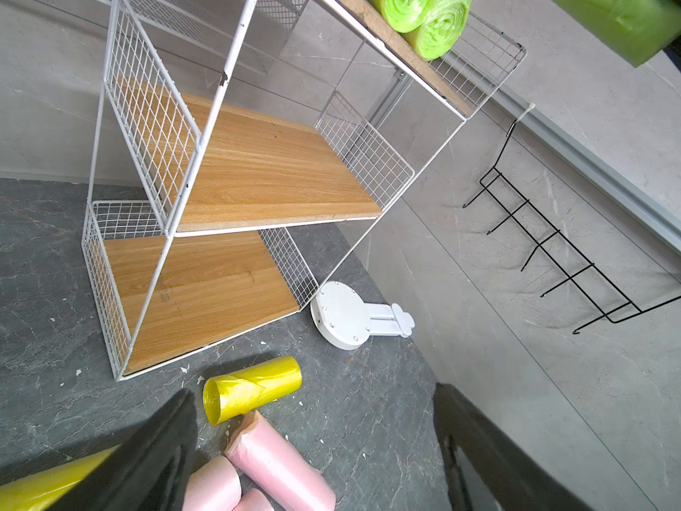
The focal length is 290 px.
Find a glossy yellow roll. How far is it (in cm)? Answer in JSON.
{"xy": [250, 387], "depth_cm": 36.3}
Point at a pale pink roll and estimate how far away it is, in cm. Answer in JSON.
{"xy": [259, 451], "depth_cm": 33.3}
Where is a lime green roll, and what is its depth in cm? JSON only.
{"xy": [438, 33], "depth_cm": 22.0}
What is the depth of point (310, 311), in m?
0.571
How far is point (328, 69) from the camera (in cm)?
61.9
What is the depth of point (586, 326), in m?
0.530
